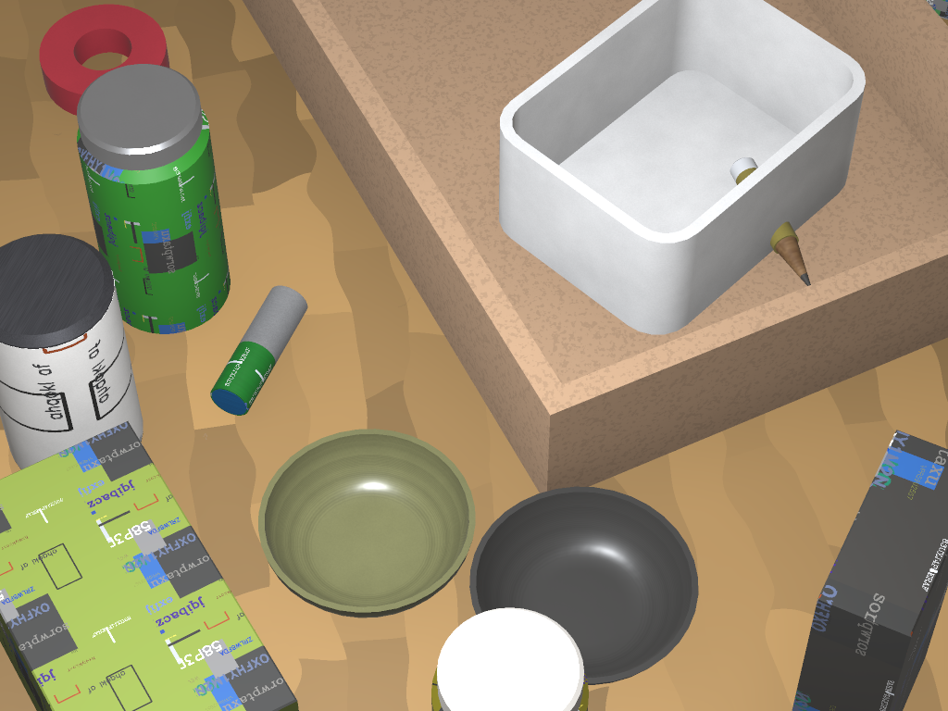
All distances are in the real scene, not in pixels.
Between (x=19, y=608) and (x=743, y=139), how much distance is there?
0.48 m

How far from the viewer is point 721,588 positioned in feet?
3.57

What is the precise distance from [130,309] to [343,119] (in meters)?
0.15

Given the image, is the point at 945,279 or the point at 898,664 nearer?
the point at 898,664

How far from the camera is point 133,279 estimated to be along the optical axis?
1.14 metres

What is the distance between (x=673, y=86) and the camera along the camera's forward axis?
1.27 metres

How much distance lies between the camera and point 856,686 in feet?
3.06

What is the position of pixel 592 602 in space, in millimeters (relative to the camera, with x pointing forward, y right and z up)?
(1079, 55, -116)

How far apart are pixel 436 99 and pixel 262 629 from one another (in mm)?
342

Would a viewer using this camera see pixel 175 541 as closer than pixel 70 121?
Yes

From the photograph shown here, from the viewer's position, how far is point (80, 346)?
3.399ft

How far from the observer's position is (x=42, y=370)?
1040 millimetres

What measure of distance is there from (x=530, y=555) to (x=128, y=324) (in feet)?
0.82

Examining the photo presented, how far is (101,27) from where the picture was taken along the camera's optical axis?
1283 mm

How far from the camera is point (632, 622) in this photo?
1.07 m

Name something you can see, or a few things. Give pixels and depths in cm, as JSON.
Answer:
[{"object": "battery", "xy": [258, 351], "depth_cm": 114.7}]

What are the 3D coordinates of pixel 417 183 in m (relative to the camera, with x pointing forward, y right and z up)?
(1.140, -0.028, 0.085)

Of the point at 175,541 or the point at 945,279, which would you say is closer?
the point at 175,541
